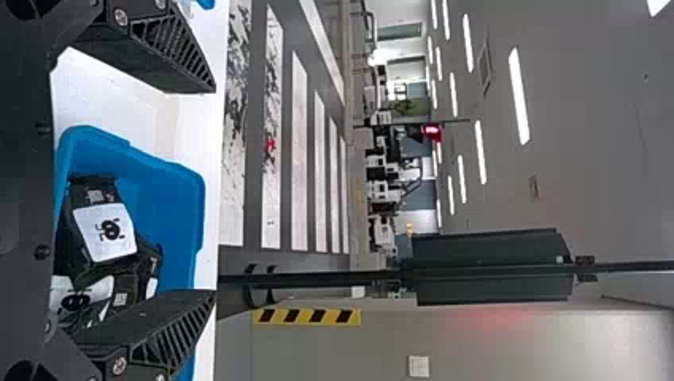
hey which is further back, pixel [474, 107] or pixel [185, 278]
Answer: pixel [474, 107]
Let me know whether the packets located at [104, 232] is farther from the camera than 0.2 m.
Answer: yes
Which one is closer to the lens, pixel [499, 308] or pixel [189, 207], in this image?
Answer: pixel [189, 207]
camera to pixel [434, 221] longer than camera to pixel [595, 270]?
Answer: yes
